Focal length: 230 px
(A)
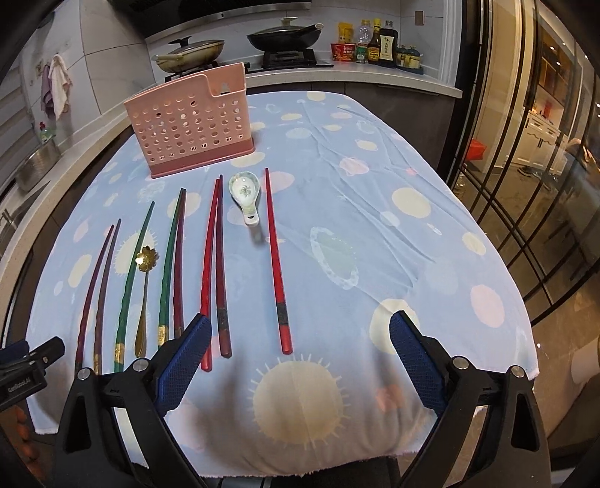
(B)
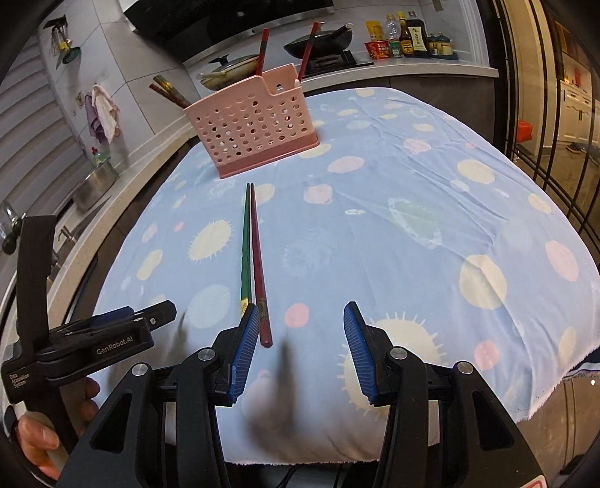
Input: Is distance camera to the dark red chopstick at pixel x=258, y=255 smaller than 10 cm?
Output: No
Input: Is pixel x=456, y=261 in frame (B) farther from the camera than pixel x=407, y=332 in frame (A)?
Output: Yes
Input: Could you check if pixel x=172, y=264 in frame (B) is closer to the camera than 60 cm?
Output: Yes
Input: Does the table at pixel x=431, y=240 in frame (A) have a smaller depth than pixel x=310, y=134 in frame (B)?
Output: Yes
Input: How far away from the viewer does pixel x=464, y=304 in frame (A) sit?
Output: Roughly 17.1 cm
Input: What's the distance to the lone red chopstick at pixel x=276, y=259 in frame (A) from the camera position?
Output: Roughly 20.5 cm
